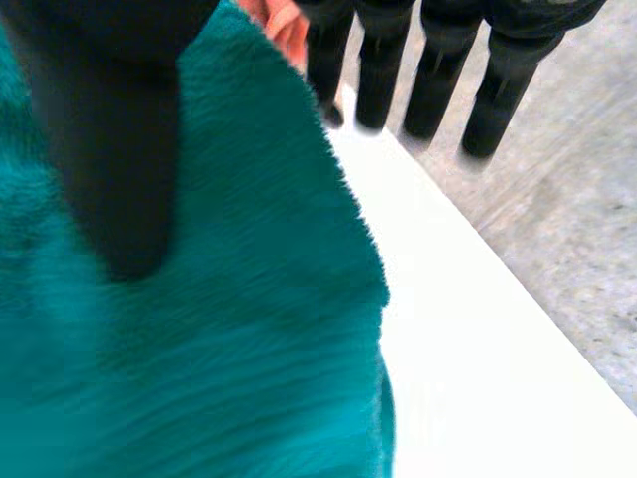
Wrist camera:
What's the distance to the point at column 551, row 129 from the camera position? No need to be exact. ~0.53 metres
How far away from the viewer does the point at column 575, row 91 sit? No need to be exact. ~0.51 metres
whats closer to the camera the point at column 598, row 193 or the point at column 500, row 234 the point at column 598, row 193
